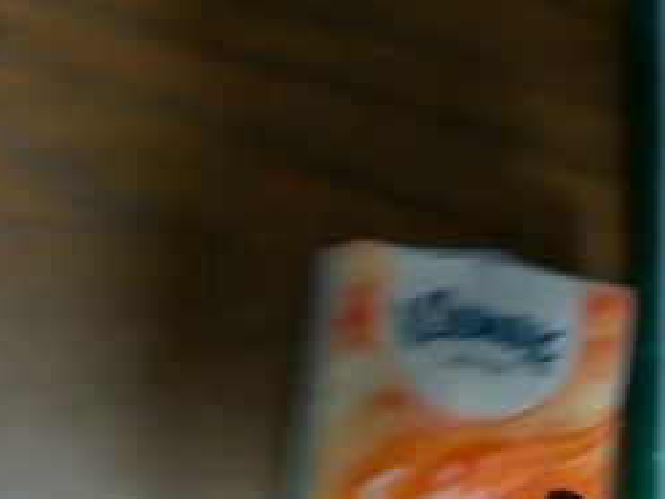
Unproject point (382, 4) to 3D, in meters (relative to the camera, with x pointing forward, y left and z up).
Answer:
(0.170, -0.010, 0.048)

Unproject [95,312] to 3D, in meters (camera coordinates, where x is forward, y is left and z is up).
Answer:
(0.157, 0.043, -0.011)

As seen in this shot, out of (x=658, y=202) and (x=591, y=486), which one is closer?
(x=591, y=486)

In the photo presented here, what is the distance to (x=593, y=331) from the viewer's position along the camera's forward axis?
144 mm

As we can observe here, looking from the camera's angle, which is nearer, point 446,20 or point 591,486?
point 591,486

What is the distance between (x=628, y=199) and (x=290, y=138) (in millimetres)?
69

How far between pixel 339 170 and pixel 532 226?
4.0 centimetres

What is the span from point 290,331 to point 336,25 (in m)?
0.059

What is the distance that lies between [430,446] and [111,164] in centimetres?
7.6

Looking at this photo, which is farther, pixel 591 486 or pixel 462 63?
pixel 462 63

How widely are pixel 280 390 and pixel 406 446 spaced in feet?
0.107

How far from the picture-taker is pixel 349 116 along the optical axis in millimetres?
168

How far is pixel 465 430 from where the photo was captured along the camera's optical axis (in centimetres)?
13.8

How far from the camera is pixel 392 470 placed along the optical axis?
0.448ft

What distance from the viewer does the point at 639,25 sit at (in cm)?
17.8

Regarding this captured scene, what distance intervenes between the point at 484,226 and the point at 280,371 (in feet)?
0.159

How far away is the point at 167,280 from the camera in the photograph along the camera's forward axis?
0.159 meters

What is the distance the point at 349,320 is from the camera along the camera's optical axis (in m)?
0.140

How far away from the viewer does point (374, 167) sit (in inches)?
6.60

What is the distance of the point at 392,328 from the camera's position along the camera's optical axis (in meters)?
0.139

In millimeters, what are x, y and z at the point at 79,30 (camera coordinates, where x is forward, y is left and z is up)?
(160, 47, 40)
